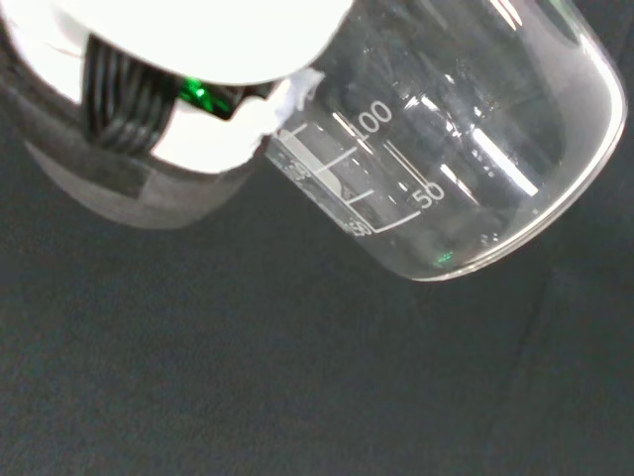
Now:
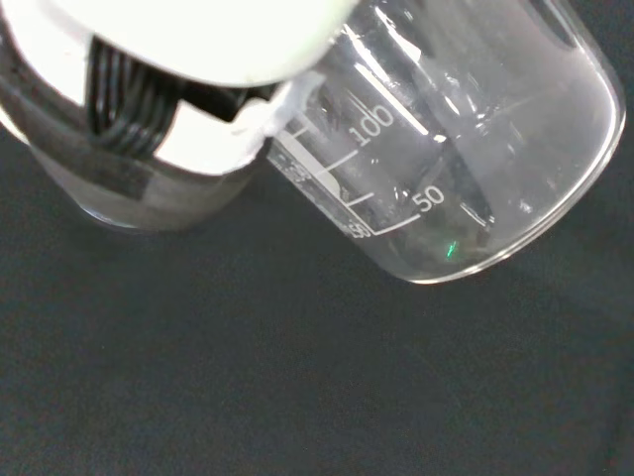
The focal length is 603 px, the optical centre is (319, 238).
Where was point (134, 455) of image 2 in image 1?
[131, 346]
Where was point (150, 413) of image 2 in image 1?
[146, 306]
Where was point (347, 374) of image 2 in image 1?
[326, 275]
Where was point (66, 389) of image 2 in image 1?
[61, 281]
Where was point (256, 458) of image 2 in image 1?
[245, 349]
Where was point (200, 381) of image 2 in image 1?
[195, 278]
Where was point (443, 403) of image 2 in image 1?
[403, 302]
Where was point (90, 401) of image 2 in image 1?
[86, 294]
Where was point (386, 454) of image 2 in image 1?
[355, 345]
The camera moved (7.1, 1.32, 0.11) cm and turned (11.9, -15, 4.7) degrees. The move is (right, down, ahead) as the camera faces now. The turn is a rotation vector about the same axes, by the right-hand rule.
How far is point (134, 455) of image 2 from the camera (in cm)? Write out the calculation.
In image 1: (131, 346)
Lens distortion: small
With the camera's turn undone = (131, 346) rotated by (-11.9, 15, -4.7) degrees = (303, 484)
Disparity in x = 303 − 134 = 169 px
Pixels from centre = 303 − 319 = -16 px
Depth = (focal length × move right − pixels from centre × move ahead) ÷ disparity = (603 × 7.1 − (-16) × 0.11) ÷ 169 = (4281.3 − (-1.76)) ÷ 169 = 4283.06 ÷ 169 = 25.3 cm
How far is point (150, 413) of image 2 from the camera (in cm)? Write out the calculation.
In image 1: (146, 306)
Lens distortion: small
With the camera's turn undone = (146, 306) rotated by (-11.9, 15, -4.7) degrees = (316, 441)
Disparity in x = 316 − 150 = 166 px
Pixels from centre = 316 − 319 = -3 px
Depth = (focal length × move right − pixels from centre × move ahead) ÷ disparity = (603 × 7.1 − (-3) × 0.11) ÷ 166 = (4281.3 − (-0.33)) ÷ 166 = 4281.63 ÷ 166 = 25.8 cm
